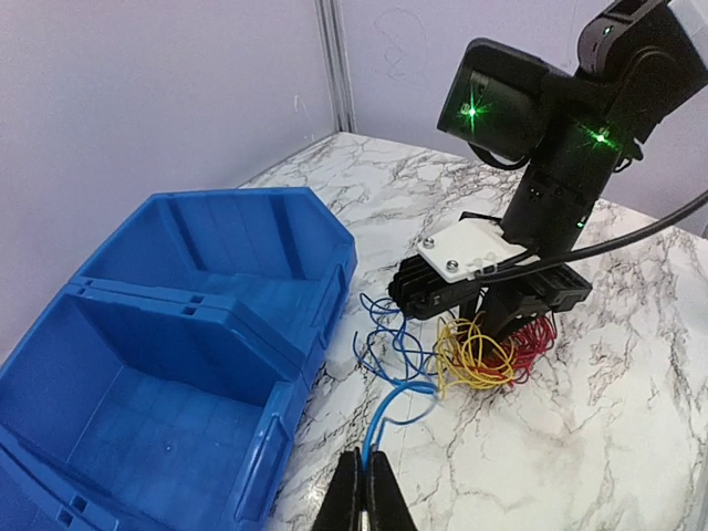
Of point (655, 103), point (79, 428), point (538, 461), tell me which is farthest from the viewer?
point (79, 428)

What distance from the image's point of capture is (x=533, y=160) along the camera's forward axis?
20.2cm

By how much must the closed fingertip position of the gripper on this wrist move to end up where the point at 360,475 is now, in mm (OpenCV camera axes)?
(-1, -3, -9)

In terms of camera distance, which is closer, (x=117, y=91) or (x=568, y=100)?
(x=568, y=100)

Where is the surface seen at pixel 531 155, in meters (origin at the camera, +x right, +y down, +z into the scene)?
(0.103, -0.071, 0.202)

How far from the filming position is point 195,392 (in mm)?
306

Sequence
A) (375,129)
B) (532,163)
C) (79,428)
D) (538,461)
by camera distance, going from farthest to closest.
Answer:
(375,129)
(79,428)
(538,461)
(532,163)

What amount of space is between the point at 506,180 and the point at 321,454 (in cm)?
44.8

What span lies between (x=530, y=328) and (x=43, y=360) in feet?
1.368

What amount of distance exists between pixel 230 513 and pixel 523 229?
0.817 feet

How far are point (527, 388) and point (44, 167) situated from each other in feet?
2.009

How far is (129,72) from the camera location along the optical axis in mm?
406

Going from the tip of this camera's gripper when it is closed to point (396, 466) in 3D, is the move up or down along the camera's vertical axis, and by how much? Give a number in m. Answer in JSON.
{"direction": "down", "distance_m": 0.087}

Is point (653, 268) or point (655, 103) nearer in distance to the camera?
point (655, 103)

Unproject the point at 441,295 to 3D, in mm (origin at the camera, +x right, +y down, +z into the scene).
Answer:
(45, 13, 202)

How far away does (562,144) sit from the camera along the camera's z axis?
0.596 feet

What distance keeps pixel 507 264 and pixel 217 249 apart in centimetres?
31.7

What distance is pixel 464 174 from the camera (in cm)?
54.2

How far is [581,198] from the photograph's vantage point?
0.194 m

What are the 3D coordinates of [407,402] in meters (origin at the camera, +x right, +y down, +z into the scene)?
(0.037, 0.103, 0.284)

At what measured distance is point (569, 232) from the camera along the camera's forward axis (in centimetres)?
20.9

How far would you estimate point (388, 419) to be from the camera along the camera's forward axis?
0.901ft

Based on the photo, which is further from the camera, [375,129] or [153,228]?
[375,129]

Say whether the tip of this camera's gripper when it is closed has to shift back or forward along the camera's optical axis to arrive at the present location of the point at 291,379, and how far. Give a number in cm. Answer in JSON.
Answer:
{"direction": "forward", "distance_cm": 15.1}

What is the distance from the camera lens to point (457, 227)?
235 mm

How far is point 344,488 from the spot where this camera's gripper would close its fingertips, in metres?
0.022

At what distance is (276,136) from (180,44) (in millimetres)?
257
